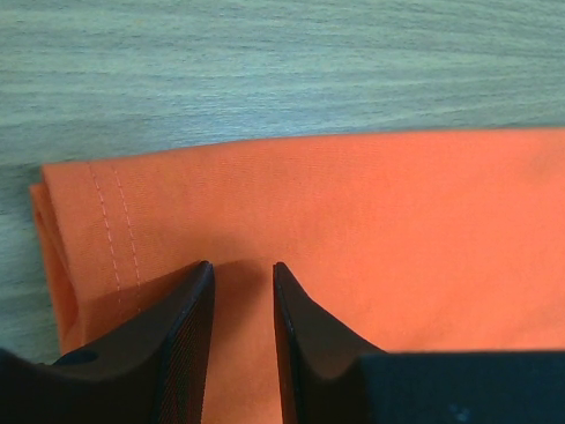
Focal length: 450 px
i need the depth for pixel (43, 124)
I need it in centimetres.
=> Around 13.0 centimeters.
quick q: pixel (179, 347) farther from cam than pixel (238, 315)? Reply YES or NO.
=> NO.
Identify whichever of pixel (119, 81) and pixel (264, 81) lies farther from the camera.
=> Pixel (264, 81) sits farther back.
